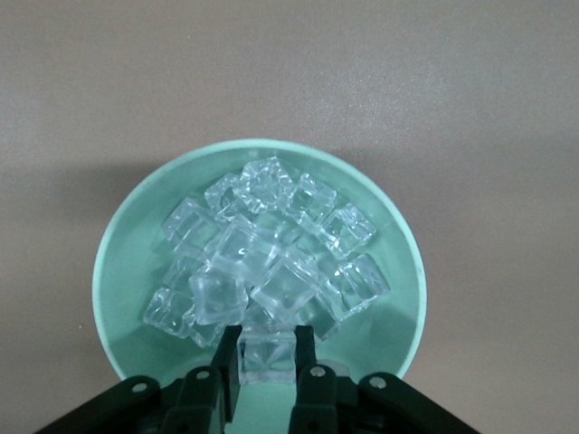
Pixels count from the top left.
Q1. What depth does the camera see the surface at (537, 137) at? Tell me briefly.
A1. 6.9 inches from the camera.

Q2. Estimate how far from the lens the surface at (132, 73) is. Tell me briefly.
A2. Estimated at 6.8 inches.

Q3. Can you tell how far the surface at (440, 379) is from the camera? Tell me briefly.
A3. Roughly 7.9 inches from the viewpoint.

